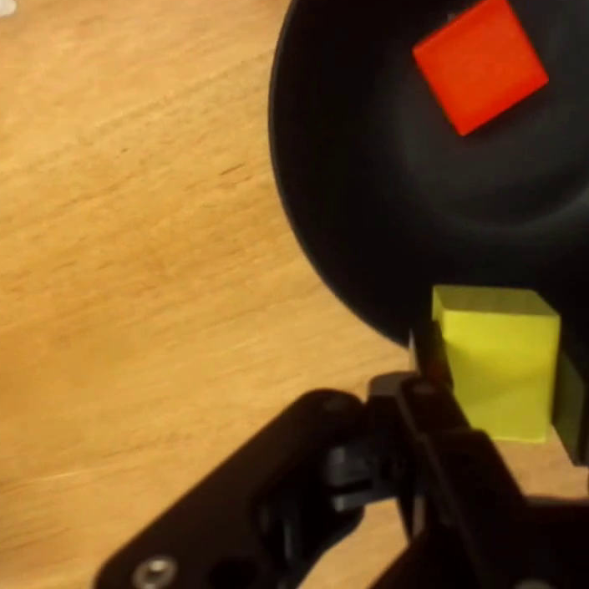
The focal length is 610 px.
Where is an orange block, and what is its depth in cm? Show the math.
Location: (477, 59)
Edges: (434, 92), (526, 34)
Apparent size = √((526 - 434)² + (92 - 34)²) = 109 px
True size ≈ 3.8 cm
Distance = focal length · true size / apparent size = 610 · 3.8 / 109 = 21.3 cm
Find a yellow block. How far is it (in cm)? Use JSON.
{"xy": [499, 322], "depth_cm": 14.9}
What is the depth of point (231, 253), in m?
0.284
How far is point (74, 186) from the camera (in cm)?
27.6
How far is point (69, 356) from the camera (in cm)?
30.8
